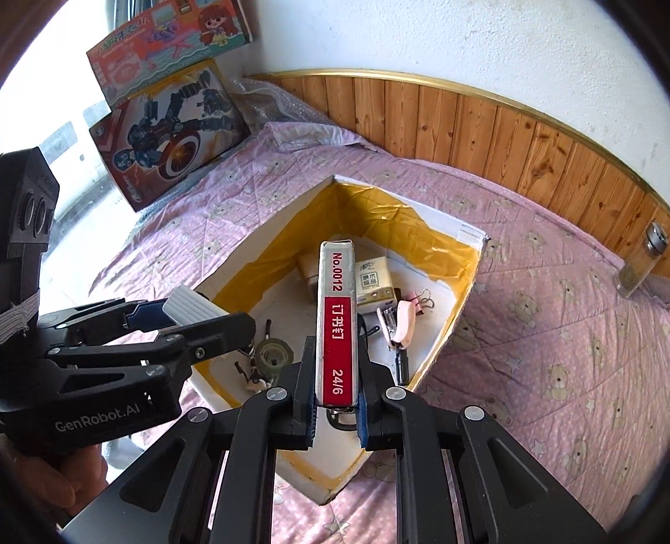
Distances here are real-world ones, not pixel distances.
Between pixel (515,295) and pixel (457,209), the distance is 219 millimetres.
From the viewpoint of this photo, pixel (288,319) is 347 millimetres away.
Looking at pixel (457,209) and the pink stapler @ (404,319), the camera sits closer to the pink stapler @ (404,319).
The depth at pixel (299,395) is 77 millimetres.
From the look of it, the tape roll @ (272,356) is 305 millimetres from the camera.
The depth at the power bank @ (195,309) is 124 millimetres.
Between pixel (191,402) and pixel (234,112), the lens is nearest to pixel (191,402).
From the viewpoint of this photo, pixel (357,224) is 388 millimetres away.
